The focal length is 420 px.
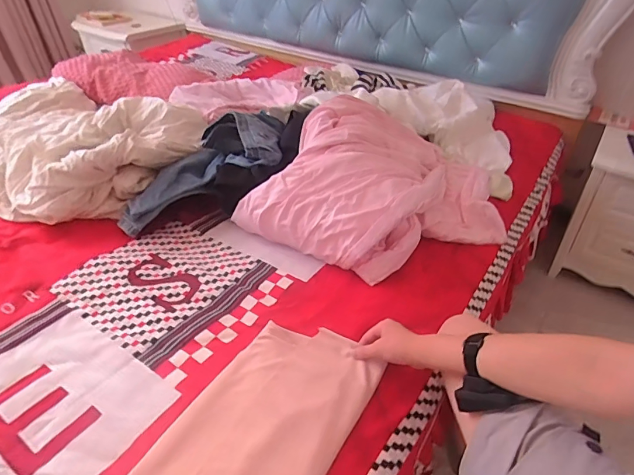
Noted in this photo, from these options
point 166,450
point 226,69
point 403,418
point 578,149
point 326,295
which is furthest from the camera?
point 226,69

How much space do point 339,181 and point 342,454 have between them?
0.489 m

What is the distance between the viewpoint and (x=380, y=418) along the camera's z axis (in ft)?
2.070

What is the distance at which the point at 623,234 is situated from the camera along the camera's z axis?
117.3 cm

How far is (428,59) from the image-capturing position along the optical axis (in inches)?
59.04

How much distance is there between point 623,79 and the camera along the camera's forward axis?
3.941 ft

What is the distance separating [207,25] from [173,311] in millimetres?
1848

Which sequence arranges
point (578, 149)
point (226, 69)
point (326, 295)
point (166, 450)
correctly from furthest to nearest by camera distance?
point (226, 69) > point (578, 149) > point (326, 295) > point (166, 450)

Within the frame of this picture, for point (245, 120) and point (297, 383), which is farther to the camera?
point (245, 120)

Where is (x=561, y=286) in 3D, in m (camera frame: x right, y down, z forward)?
(0.854, 0.173, 1.374)

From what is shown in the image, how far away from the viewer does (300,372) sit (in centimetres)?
66.9

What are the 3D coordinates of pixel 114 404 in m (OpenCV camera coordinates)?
(-0.297, 0.248, 0.650)

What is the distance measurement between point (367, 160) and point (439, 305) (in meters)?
0.334

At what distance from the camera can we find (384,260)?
2.673 ft

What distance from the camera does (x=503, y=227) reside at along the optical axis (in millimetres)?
975

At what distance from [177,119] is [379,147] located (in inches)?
22.35

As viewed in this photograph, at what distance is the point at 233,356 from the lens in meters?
0.714

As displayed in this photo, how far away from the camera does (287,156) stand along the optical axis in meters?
0.971

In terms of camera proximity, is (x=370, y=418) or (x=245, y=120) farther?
(x=245, y=120)

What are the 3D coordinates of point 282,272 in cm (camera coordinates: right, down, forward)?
(-6.8, 7.3, 86.8)

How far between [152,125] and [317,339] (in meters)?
0.780

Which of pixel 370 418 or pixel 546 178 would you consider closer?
pixel 370 418

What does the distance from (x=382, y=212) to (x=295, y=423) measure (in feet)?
1.303
